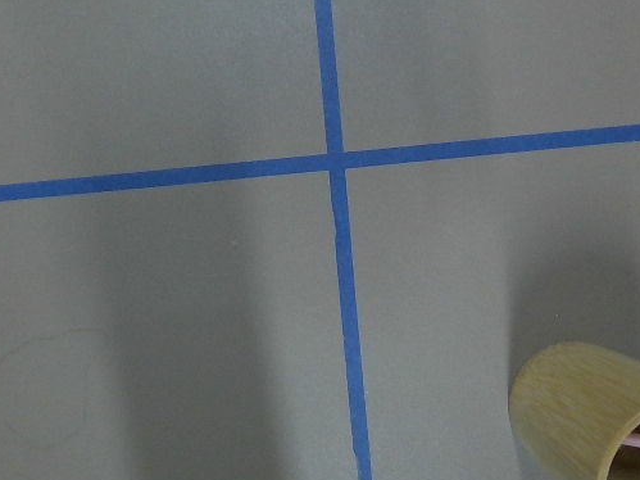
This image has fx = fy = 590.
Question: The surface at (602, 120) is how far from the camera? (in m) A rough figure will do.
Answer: That's 0.36 meters.

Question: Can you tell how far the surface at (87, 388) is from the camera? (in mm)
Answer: The surface at (87, 388) sits about 374 millimeters away.

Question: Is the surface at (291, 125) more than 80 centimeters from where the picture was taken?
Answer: No.

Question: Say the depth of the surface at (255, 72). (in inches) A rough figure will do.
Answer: About 15 inches.

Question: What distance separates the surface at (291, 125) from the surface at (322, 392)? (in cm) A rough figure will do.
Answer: Roughly 17 centimeters.

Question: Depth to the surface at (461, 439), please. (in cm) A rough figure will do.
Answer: About 36 centimeters.

